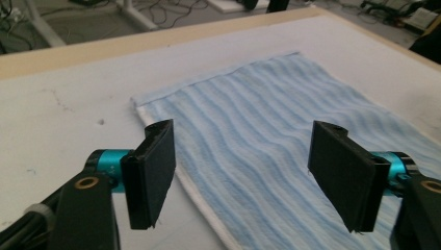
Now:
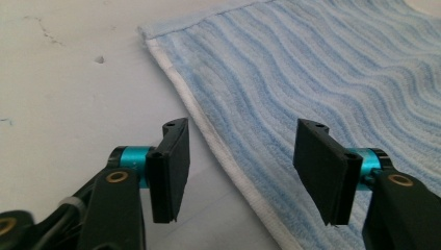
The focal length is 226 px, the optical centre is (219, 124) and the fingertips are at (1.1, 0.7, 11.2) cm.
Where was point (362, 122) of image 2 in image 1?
[290, 163]
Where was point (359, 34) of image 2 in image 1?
[293, 98]
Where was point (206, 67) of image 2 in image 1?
[180, 127]
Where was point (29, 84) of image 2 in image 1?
[47, 142]
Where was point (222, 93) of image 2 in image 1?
[191, 146]
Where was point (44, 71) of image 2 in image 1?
[58, 132]
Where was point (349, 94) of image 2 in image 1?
[282, 143]
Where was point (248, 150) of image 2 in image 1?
[210, 186]
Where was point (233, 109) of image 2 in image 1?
[199, 157]
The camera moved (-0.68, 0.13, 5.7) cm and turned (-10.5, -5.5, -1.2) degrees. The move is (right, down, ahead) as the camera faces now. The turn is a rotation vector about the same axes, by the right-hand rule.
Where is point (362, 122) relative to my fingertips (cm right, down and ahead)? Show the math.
Match in image 1: (290, 163)
Lens distortion: small
With the camera's turn undone = (290, 163) rotated by (10.5, 5.5, 1.2) degrees = (313, 124)
Shift in x = 313 − 362 = -49 px
Pixels from centre = 313 − 219 = 94 px
Depth = (focal length × move right − pixels from centre × move ahead) ÷ shift = (226 × (-0.68) − 94 × 5.7) ÷ (-49) = (-153.68 − 535.8) ÷ (-49) = -689.48 ÷ (-49) = 14.1 cm
Right of the camera = (x − centre x) × depth ÷ focal length = (362 − 219) × 14.1 ÷ 226 = 8.9 cm
Down from the camera = (y − centre y) × depth ÷ focal length = (122 − 124) × 14.1 ÷ 226 = -0.1 cm
From the fingertips = (right, down, depth) − fingertips = (8.9, -0.1, 14.1) − (1.1, 0.7, 11.2) = (7.8, -0.8, 2.9) cm
If I closed now, would that point be between the fingertips? no
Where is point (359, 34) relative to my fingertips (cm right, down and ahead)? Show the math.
Match in image 1: (293, 98)
Lens distortion: small
With the camera's turn undone = (293, 98) rotated by (10.5, 5.5, 1.2) degrees = (322, 55)
Shift in x = 322 − 359 = -37 px
Pixels from centre = 322 − 219 = 103 px
Depth = (focal length × move right − pixels from centre × move ahead) ÷ shift = (226 × (-0.68) − 103 × 5.7) ÷ (-37) = (-153.68 − 587.1) ÷ (-37) = -740.78 ÷ (-37) = 20.0 cm
Right of the camera = (x − centre x) × depth ÷ focal length = (359 − 219) × 20.0 ÷ 226 = 12.4 cm
Down from the camera = (y − centre y) × depth ÷ focal length = (34 − 124) × 20.0 ÷ 226 = -8.0 cm
From the fingertips = (right, down, depth) − fingertips = (12.4, -8.0, 20.0) − (1.1, 0.7, 11.2) = (11.3, -8.7, 8.8) cm
If I closed now, would that point be between the fingertips? no
